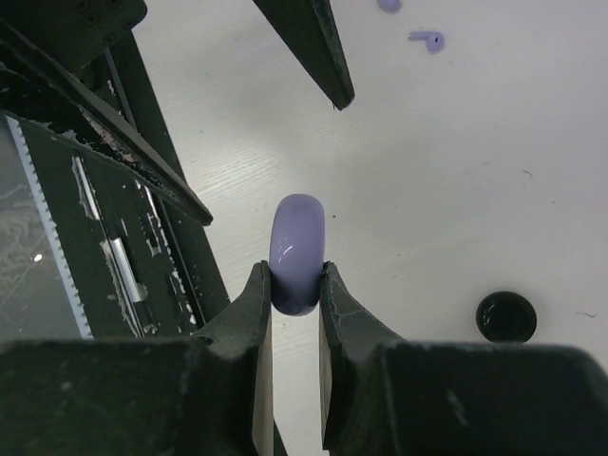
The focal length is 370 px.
The depth of the surface at column 443, row 297 is 344 mm.
The camera is separated from the surface at column 92, row 116 by 103 mm.
Weighing the surface at column 589, row 294 against the surface at column 386, row 338 for camera distance, the nearer is the surface at column 386, row 338.
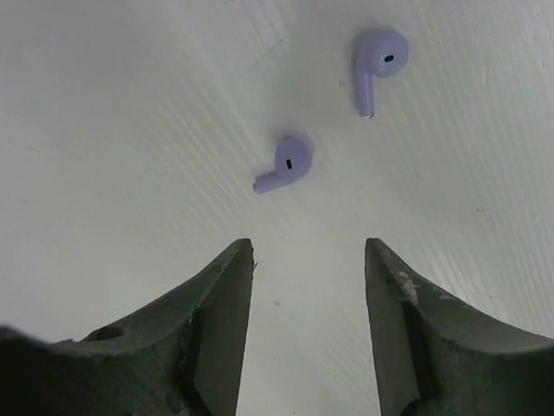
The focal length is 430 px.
The depth of the surface at column 205, row 202 is 209 mm.
The camera is separated from the surface at column 382, row 90 by 159 mm.
Weighing the surface at column 383, row 226 against the surface at column 19, row 300 for camera distance, the nearer is the surface at column 383, row 226.
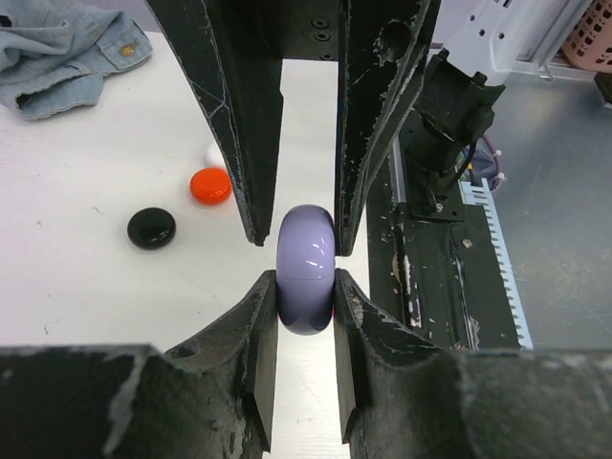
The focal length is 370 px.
The depth of the surface at column 427, row 244 is 436 mm.
The camera is separated from the surface at column 198, row 253 by 399 mm.
Weighing the surface at column 261, row 126 against the surface at column 470, row 34 for camera distance, the nearer is the surface at column 261, row 126.
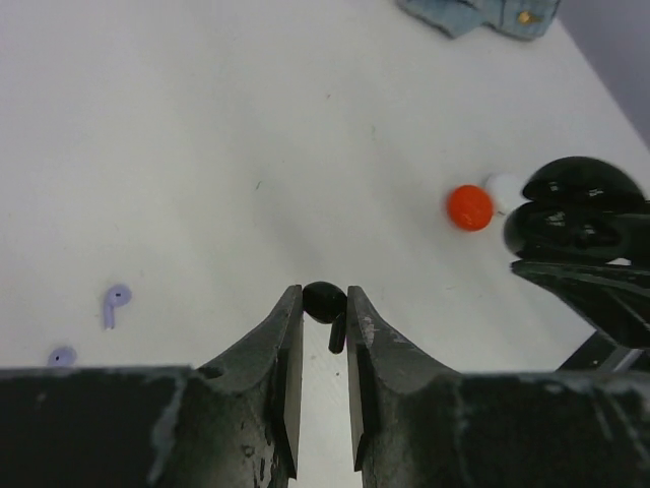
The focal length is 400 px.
The depth of the surface at column 581, row 175 is 158 mm.
The camera is separated from the surface at column 311, row 21 by 424 mm.
Weighing the surface at column 473, row 107 against the surface at column 230, row 169 for camera distance, the nearer is the surface at column 230, row 169.
